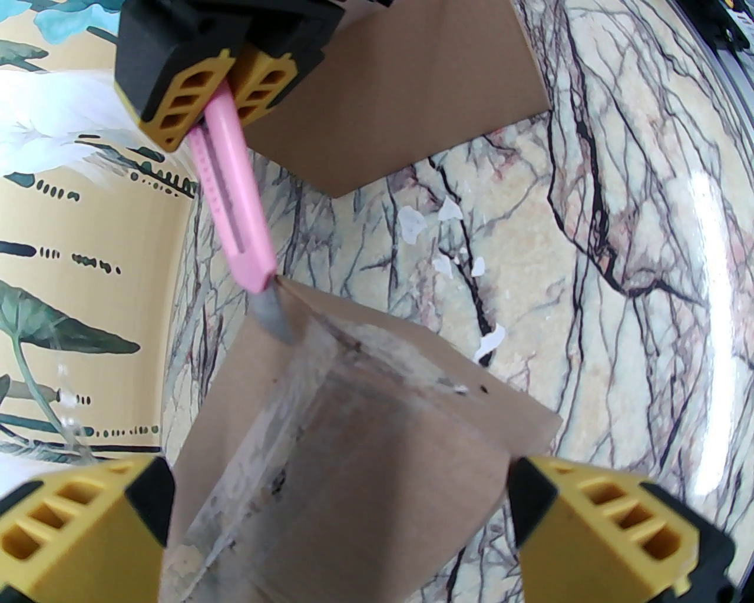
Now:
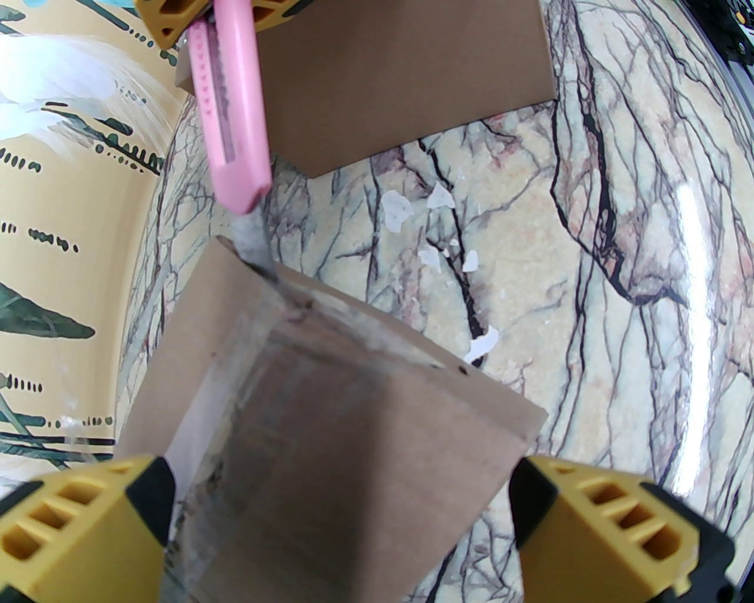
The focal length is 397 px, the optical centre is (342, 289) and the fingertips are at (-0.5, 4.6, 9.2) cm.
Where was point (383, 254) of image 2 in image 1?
[402, 264]
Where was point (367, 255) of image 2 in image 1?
[388, 266]
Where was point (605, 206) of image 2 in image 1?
[598, 208]
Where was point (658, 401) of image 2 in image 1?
[654, 386]
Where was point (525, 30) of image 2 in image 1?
[513, 52]
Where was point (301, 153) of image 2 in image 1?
[324, 178]
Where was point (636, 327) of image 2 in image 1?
[630, 318]
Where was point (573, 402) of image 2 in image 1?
[574, 389]
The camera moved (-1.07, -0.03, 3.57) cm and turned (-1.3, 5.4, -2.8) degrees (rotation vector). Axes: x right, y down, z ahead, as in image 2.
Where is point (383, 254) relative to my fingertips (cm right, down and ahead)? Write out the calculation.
In image 1: (402, 264)
Lens distortion: small
Without the rotation = (402, 264) rotated by (1.3, -5.4, 2.8) degrees = (366, 257)
Parallax in x = 366 − 383 = -17 px
Pixels from centre = 366 − 342 = 24 px
Depth = (focal length × move right − pixels from centre × move ahead) ÷ parallax = (397 × (-1.07) − 24 × 3.57) ÷ (-17) = (-424.79 − 85.68) ÷ (-17) = -510.47 ÷ (-17) = 30.0 cm
Right of the camera = (x − centre x) × depth ÷ focal length = (383 − 342) × 30.0 ÷ 397 = 3.1 cm
Down from the camera = (y − centre y) × depth ÷ focal length = (254 − 289) × 30.0 ÷ 397 = -2.6 cm
From the fingertips = (right, down, depth) − fingertips = (3.1, -2.6, 30.0) − (-0.5, 4.6, 9.2) = (3.6, -7.2, 20.8) cm
If I closed now, would that point be between the fingertips? no
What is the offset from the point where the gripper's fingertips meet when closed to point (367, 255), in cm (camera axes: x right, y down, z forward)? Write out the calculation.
In image 1: (388, 266)
Lens distortion: small
Without the rotation = (388, 266) rotated by (1.3, -5.4, 2.8) degrees = (352, 258)
Parallax in x = 352 − 367 = -15 px
Pixels from centre = 352 − 342 = 10 px
Depth = (focal length × move right − pixels from centre × move ahead) ÷ parallax = (397 × (-1.07) − 10 × 3.57) ÷ (-15) = (-424.79 − 35.7) ÷ (-15) = -460.49 ÷ (-15) = 30.7 cm
Right of the camera = (x − centre x) × depth ÷ focal length = (367 − 342) × 30.7 ÷ 397 = 1.9 cm
Down from the camera = (y − centre y) × depth ÷ focal length = (255 − 289) × 30.7 ÷ 397 = -2.6 cm
From the fingertips = (right, down, depth) − fingertips = (1.9, -2.6, 30.7) − (-0.5, 4.6, 9.2) = (2.4, -7.2, 21.5) cm
If I closed now, would that point be between the fingertips? no
